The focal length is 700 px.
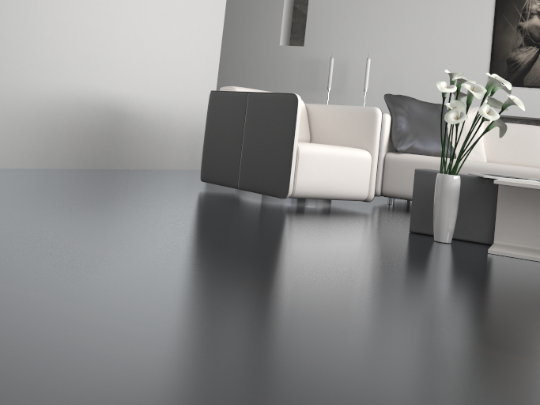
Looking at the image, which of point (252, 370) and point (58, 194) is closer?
point (252, 370)

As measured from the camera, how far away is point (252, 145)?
426 centimetres

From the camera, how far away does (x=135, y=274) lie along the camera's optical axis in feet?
6.08

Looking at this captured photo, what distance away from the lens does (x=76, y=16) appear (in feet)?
15.9

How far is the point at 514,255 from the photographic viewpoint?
10.1 ft

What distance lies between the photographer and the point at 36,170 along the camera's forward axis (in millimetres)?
4616

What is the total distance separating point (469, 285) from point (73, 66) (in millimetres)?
3550

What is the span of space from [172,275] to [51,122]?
10.7ft

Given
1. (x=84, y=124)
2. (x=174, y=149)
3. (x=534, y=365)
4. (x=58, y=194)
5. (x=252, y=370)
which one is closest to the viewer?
(x=252, y=370)

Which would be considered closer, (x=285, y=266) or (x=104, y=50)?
(x=285, y=266)

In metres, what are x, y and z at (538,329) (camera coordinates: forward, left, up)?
(1.79, -0.65, -0.30)

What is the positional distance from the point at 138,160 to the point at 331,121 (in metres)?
1.89

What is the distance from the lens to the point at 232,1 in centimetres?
831

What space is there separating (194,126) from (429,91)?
8.47ft

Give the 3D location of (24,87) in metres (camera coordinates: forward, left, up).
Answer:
(4.52, 1.63, 0.75)

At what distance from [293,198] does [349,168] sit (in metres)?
0.39

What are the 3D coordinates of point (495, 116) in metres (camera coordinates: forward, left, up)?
(2.98, -0.96, 0.37)

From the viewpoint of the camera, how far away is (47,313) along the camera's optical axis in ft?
4.61

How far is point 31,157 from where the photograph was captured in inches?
185

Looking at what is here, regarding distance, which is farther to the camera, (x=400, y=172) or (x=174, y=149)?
(x=174, y=149)

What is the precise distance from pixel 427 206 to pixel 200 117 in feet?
11.7

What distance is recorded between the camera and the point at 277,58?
8.08m

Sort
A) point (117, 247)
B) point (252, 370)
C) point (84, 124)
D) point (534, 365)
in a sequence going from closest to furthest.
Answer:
point (252, 370) < point (534, 365) < point (117, 247) < point (84, 124)
